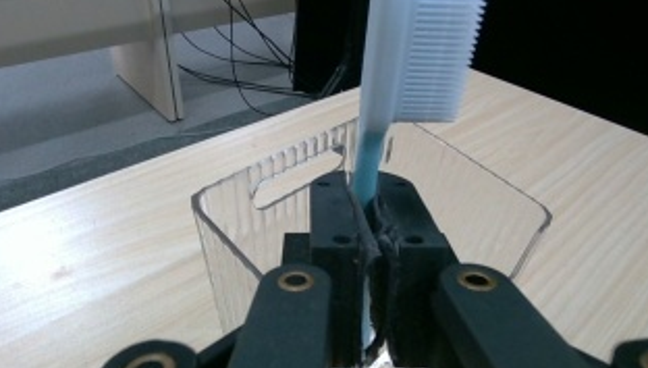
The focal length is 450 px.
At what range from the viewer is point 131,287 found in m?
0.26

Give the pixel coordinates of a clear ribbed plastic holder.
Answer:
[493,208]

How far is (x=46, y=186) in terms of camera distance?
1.23 metres

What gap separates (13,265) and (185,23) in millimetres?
1231

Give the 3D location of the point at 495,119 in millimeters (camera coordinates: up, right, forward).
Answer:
(65, 172, 453)

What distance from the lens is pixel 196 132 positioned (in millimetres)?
1482

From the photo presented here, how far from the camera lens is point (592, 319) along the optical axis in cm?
26.4

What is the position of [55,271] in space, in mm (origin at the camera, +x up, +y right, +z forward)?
(-52, -159, 265)

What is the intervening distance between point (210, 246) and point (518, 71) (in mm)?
1036

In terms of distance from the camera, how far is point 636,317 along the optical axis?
0.876 ft

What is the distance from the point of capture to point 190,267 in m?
0.28

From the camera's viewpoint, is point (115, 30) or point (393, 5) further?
point (115, 30)

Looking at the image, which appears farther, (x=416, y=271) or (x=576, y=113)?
(x=576, y=113)

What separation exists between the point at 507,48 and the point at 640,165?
2.301ft

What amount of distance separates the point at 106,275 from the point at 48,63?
1.94m

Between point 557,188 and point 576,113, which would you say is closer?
point 557,188

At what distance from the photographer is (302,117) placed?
1.421 feet

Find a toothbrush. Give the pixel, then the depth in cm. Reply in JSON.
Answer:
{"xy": [412, 42], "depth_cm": 8.2}

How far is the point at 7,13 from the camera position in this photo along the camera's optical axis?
3.366 feet
